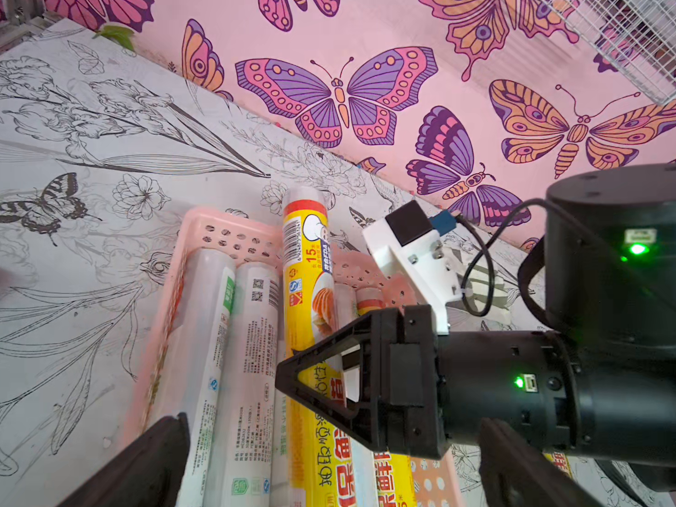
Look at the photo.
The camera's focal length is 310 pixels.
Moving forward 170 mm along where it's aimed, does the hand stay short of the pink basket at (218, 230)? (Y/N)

Y

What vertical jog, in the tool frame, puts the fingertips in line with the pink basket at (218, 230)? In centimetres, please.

The gripper should go 2.0 cm down.

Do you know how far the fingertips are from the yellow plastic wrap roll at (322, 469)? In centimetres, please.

That's about 11.5 cm.

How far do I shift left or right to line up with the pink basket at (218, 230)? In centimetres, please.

It comes to 11.0 cm to the left.

